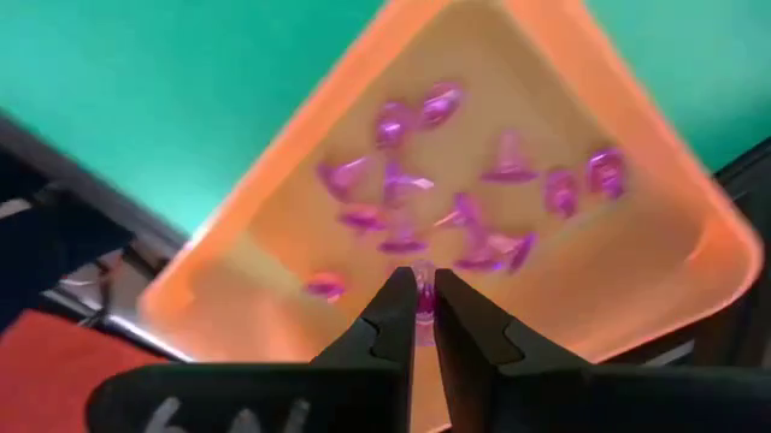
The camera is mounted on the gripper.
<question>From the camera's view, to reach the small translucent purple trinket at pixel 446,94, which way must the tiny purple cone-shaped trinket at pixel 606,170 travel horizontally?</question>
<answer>left</answer>
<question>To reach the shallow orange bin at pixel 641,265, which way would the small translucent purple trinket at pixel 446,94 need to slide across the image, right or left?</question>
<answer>right</answer>
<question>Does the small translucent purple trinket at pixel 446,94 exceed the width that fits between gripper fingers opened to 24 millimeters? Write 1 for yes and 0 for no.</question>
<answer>0</answer>
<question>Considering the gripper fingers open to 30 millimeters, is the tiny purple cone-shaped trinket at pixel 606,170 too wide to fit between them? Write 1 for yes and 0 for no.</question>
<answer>0</answer>
